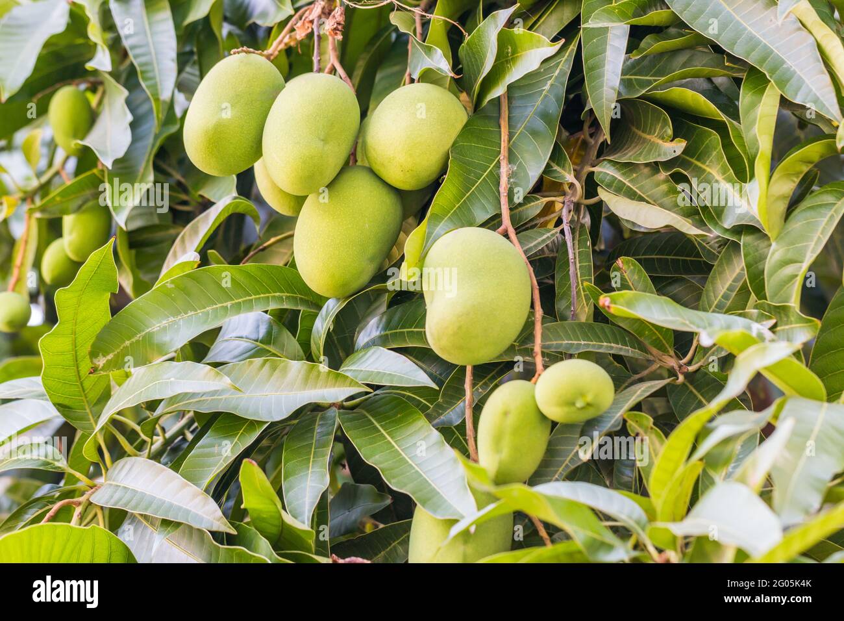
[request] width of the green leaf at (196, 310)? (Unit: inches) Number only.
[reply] 1.9
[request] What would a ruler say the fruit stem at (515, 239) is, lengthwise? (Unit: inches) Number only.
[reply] 8.4
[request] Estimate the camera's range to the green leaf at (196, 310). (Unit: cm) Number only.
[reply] 84.4
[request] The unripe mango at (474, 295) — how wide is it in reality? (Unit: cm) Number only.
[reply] 7.2
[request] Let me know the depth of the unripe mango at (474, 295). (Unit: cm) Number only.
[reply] 71.9
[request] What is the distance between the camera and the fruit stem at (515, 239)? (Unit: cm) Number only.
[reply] 78.0
